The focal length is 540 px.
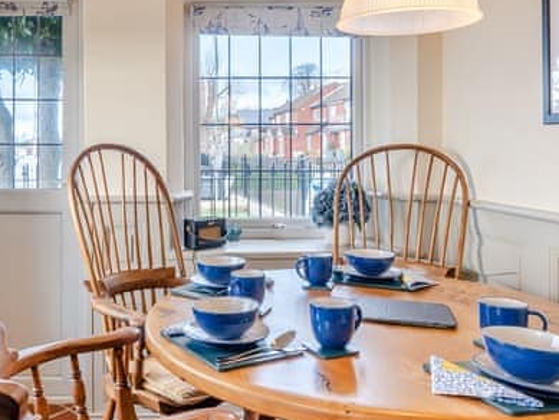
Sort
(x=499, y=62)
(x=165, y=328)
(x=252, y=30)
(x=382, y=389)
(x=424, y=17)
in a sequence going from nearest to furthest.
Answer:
1. (x=382, y=389)
2. (x=165, y=328)
3. (x=424, y=17)
4. (x=499, y=62)
5. (x=252, y=30)

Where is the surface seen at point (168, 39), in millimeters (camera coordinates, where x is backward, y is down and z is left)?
(-2592, -854, 554)

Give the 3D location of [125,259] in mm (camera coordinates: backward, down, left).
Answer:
(-2590, 239, 754)

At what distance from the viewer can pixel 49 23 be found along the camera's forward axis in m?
2.61

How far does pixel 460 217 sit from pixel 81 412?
1.88 m

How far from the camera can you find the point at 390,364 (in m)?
1.28

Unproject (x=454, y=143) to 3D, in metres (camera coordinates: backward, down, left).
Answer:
(-2.76, -0.33, -0.79)

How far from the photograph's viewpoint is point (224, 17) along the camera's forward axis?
293 cm

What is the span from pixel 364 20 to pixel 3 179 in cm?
196

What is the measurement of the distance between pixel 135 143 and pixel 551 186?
1.69 metres

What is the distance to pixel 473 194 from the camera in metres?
2.66

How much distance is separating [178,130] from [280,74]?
0.72 m

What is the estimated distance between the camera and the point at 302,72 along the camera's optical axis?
3.15 metres

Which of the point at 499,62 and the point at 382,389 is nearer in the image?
the point at 382,389

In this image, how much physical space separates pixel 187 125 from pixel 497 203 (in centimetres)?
155

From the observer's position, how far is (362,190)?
9.27ft

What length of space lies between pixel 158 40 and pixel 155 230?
937mm

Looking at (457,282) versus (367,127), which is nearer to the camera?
(457,282)

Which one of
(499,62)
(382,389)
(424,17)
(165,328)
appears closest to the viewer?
(382,389)

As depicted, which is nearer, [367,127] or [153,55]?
[153,55]

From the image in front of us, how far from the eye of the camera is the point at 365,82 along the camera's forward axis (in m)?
3.19

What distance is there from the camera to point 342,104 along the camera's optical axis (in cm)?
320

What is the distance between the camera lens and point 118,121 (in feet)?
8.29
